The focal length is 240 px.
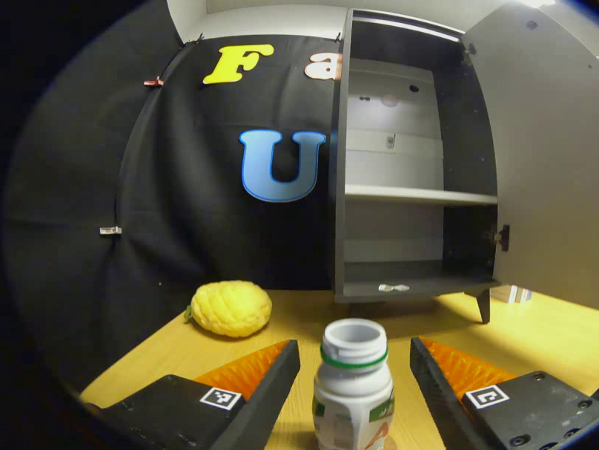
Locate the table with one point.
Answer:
(547, 338)

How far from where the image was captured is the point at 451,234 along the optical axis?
580mm

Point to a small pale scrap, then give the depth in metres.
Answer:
(389, 288), 0.428 metres

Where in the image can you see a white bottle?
(353, 398)

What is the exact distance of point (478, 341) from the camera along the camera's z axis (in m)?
0.328

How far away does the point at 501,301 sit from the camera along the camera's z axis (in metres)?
0.479

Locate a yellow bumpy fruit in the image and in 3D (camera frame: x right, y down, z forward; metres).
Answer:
(229, 307), at (-0.155, 0.191, 0.458)

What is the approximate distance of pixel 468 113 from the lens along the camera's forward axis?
1.507 feet

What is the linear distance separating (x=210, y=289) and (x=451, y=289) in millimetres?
515

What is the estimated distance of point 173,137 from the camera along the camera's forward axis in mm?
803

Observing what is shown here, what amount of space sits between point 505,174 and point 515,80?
0.255 meters

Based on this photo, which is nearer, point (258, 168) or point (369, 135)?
point (369, 135)

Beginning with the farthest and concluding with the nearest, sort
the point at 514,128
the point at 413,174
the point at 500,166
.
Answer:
the point at 413,174
the point at 500,166
the point at 514,128

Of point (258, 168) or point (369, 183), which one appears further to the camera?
point (258, 168)

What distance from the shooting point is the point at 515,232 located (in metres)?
0.318

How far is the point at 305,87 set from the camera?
0.841 m

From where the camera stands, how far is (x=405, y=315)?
1.705 ft

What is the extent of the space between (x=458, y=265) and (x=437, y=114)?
585 mm

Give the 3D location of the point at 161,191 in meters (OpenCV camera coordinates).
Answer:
(-0.548, -0.148, 0.813)

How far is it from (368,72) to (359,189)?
0.626m

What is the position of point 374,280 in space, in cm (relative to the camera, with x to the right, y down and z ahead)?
(16.2, 14.1, 49.5)

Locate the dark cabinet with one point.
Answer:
[399,183]
